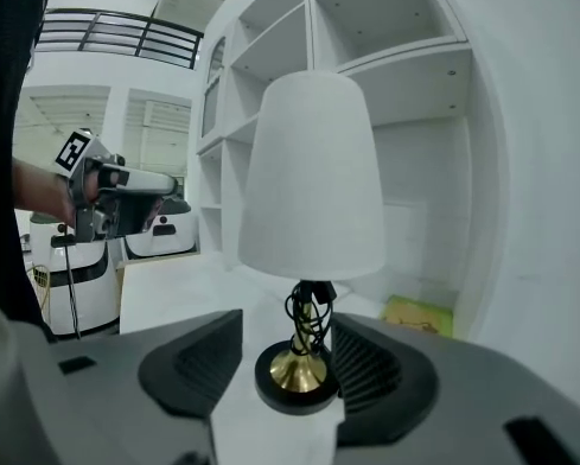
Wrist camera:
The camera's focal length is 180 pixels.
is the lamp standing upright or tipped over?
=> The lamp is standing upright.
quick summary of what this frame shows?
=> A wrist or hand-held gripper camera view of a table lamp with a white shade on a white surface, with white shelving behind it and a person's hand holding another gripper device at the left.
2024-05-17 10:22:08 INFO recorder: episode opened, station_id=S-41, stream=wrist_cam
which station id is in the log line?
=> The station id in the log line is S-41.
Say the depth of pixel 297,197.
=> about 12.4 cm
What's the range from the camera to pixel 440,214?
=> about 36.5 cm
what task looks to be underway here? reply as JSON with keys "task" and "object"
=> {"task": "positioning the open gripper around the lamp, likely to grasp or handle it", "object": "table lamp"}
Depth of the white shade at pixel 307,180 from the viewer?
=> about 12.2 cm
